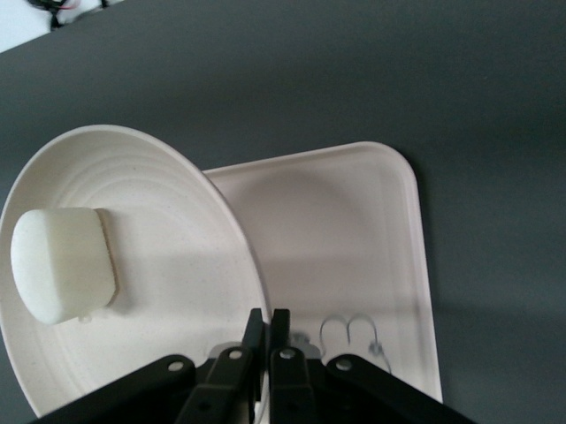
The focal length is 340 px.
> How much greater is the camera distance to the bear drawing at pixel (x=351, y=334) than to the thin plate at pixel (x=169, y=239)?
0.068 m
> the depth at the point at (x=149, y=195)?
0.179 m
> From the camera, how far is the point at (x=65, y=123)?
0.346 m
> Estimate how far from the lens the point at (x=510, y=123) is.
0.213 m
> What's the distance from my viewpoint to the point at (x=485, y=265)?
0.219 m
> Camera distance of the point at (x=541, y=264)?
0.208 m
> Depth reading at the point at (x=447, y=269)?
0.226 m
